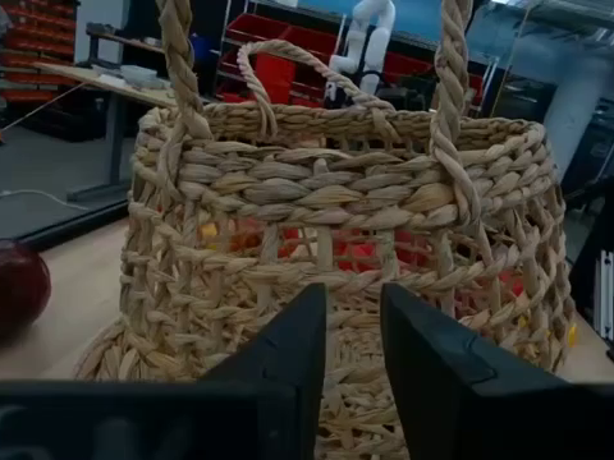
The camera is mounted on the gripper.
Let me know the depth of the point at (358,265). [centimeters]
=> 16.5
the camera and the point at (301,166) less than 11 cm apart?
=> Nope.
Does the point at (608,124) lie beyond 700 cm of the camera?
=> Nope.
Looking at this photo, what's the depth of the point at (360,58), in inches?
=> 80.0
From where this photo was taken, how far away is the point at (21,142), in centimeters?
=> 294.0
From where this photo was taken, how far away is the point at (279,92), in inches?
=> 86.5
